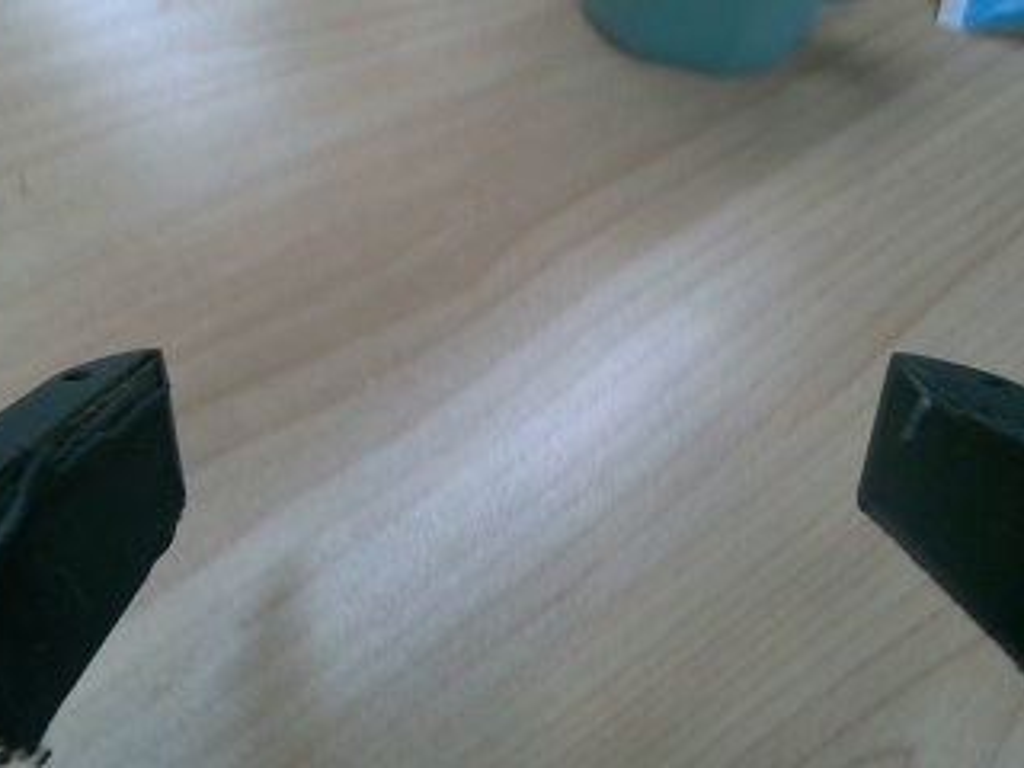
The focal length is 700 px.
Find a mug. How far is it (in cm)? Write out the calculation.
Location: (715, 36)
Endpoints: (606, 36), (801, 36)
Size in pixels = 801 - 606 = 195 px
True size ≈ 5.6 cm
Depth = focal length · true size / size in pixels = 700 · 5.6 / 195 = 20.1 cm
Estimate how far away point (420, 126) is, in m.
0.19
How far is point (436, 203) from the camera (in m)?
0.17
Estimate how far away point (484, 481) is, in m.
0.14
